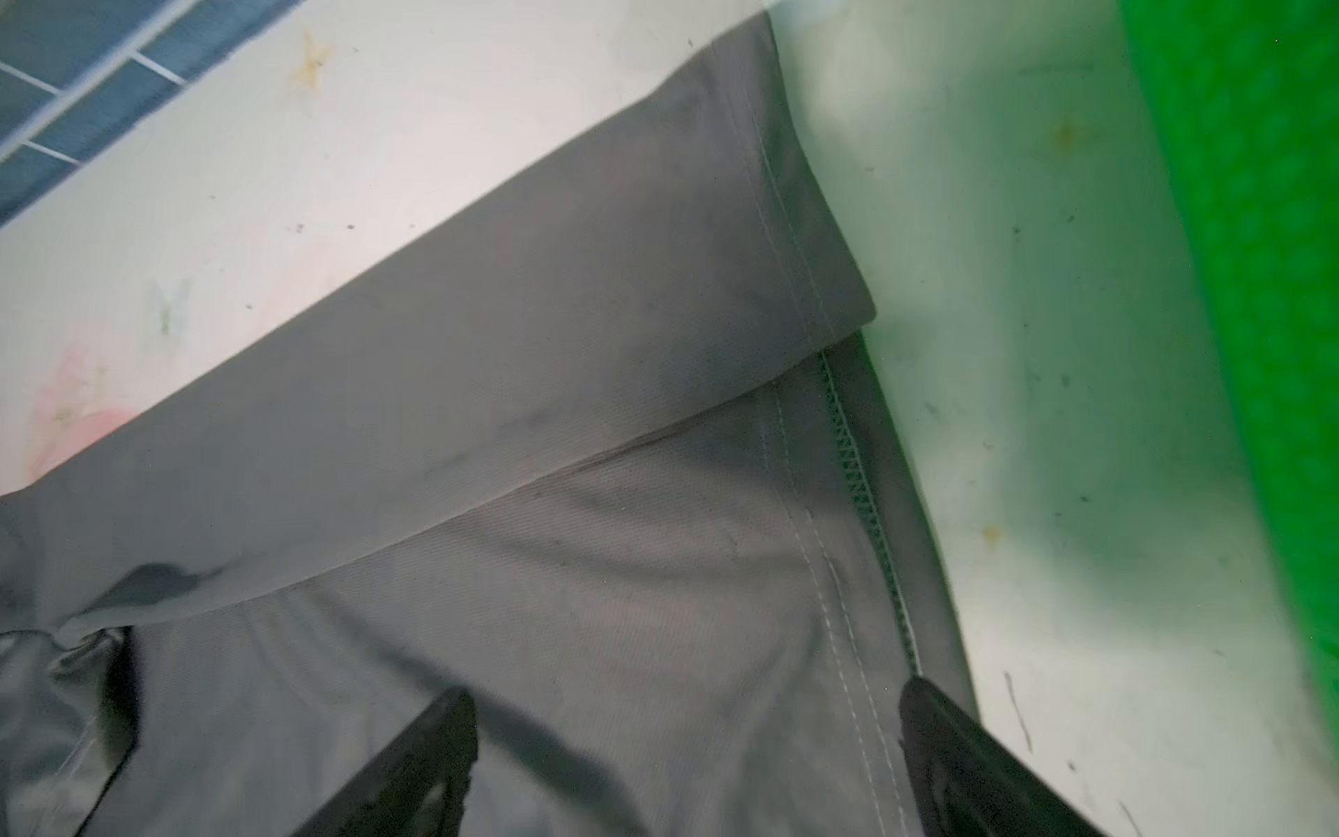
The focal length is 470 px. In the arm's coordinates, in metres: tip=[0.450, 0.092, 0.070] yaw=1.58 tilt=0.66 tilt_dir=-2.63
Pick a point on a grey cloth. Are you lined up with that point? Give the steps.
Grey cloth: pixel (509, 486)
Spot straight below the gripper: (739, 626)
Error right in the image ≈ -0.087 m
Error up in the image ≈ 0.042 m
Image right, in the arm's axes = (cos(yaw), sin(yaw)) = (cos(1.58), sin(1.58)) = (-0.009, 1.000)
Image up, in the arm's axes = (-sin(yaw), cos(yaw)) = (-1.000, -0.009)
Move = error right × image right + error up × image up = -0.087 × (-0.009, 1.000) + 0.042 × (-1.000, -0.009) = (-0.041, -0.087) m
New position = tip + move = (0.450, 0.092) + (-0.041, -0.087) = (0.409, 0.005) m
Distance to move = √((-0.041)² + (-0.087)²) = 0.096 m
Lined up (within 0.02 m)? 0.096 ≥ 0.02, so no
